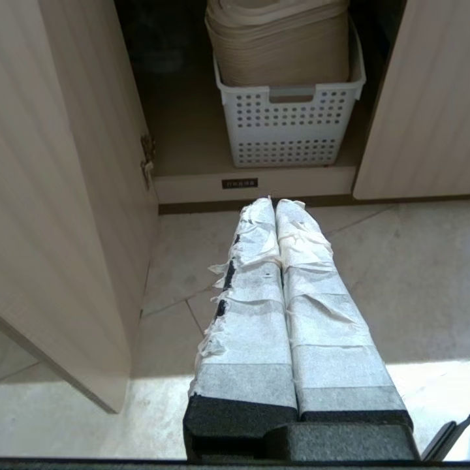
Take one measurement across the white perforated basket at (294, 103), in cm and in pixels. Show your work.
True span: about 24.6 cm
Edges: (225, 118), (362, 89)
Span in pixels = sqrt((362 - 225)^2 + (118 - 89)^2) = 140 px
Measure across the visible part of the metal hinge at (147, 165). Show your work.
True span: about 10.4 cm
Edges: (147, 188), (148, 134)
Span in pixels = sqrt((148 - 147)^2 + (188 - 134)^2) = 54 px
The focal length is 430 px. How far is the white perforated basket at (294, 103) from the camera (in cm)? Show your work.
Distance = focal length * true span / span in pixels = 430 * 24.6 / 140 = 75.6 cm
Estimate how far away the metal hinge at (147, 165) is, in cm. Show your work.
Distance = focal length * true span / span in pixels = 430 * 10.4 / 54 = 82.8 cm
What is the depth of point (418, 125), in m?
0.717
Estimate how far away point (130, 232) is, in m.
0.691
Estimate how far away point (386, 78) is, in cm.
63.8
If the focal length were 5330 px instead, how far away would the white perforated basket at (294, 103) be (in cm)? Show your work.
Distance = focal length * true span / span in pixels = 5330 * 24.6 / 140 = 936.6 cm
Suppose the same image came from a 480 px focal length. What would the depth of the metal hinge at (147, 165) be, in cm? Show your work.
Distance = focal length * true span / span in pixels = 480 * 10.4 / 54 = 92.4 cm
